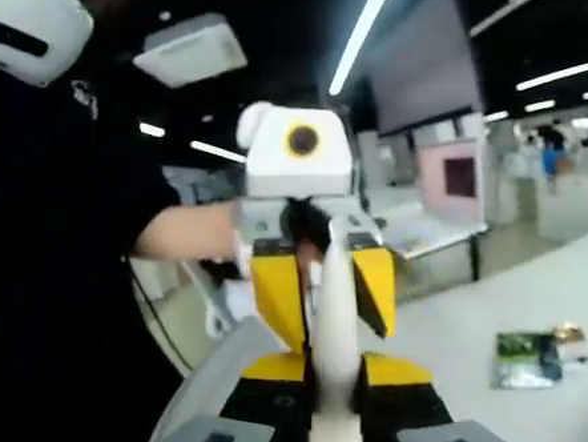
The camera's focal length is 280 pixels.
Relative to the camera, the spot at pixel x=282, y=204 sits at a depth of 7.7in.
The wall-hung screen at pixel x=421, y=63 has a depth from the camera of 25.2in.
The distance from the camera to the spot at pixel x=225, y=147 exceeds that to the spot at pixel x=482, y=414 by 169.1in.
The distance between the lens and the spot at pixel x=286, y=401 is 2.8in.
